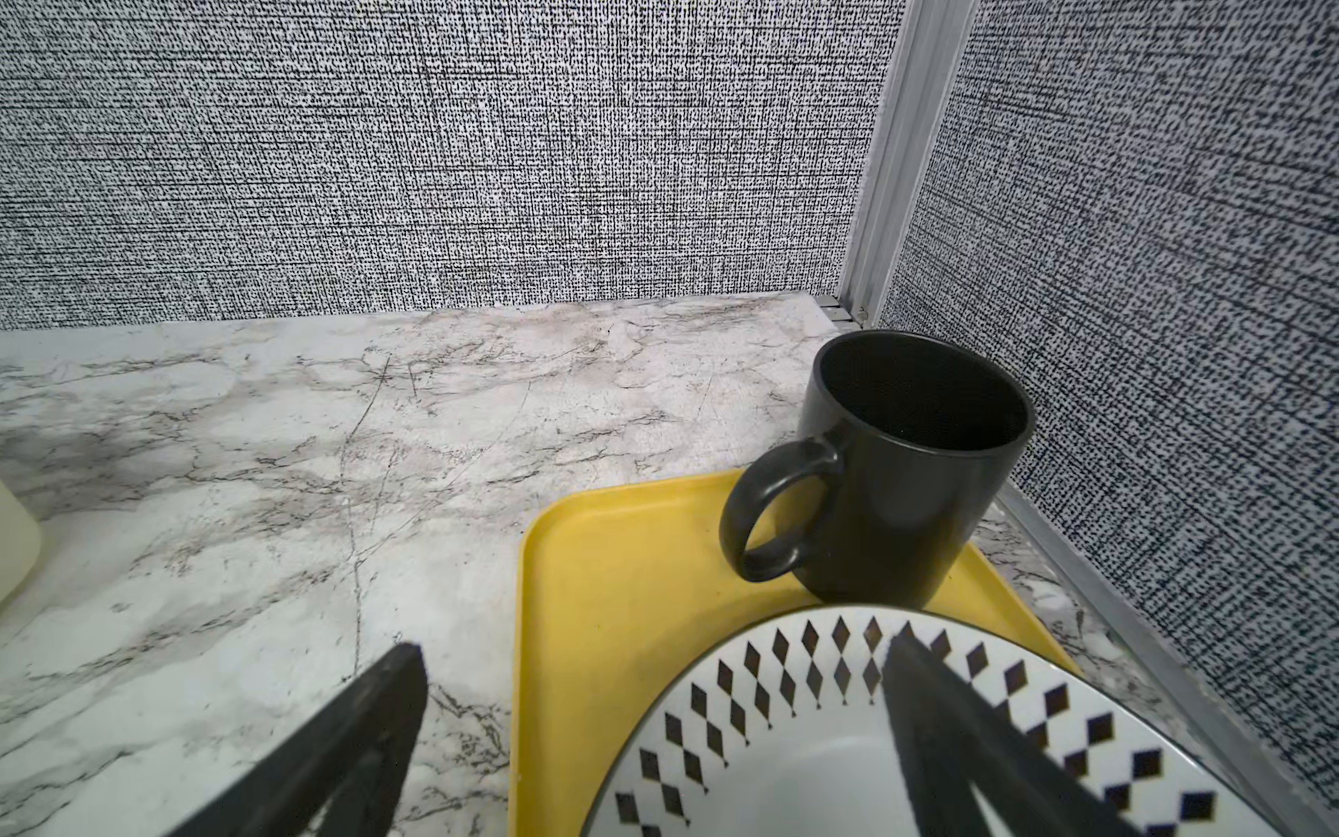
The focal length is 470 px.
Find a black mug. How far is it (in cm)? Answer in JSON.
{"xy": [905, 470], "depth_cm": 16.8}
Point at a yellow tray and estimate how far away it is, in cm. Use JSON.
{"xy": [617, 580], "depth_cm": 22.7}
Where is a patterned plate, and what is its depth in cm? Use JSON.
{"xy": [761, 725], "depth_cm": 16.8}
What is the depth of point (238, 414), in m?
0.33
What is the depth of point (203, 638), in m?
0.21
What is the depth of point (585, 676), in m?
0.19
